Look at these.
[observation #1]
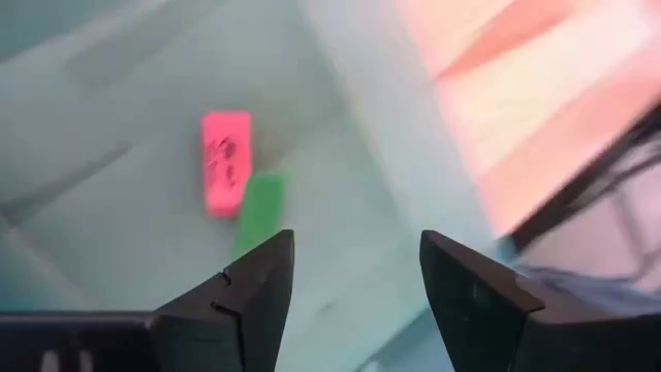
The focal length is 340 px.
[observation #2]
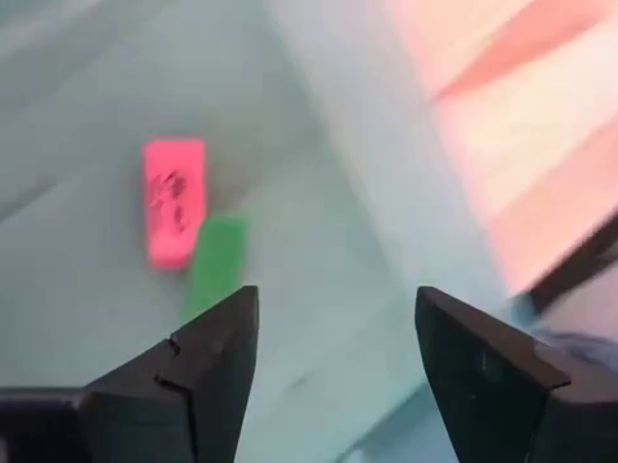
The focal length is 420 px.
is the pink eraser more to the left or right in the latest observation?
Left
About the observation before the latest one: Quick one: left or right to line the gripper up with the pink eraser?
Left
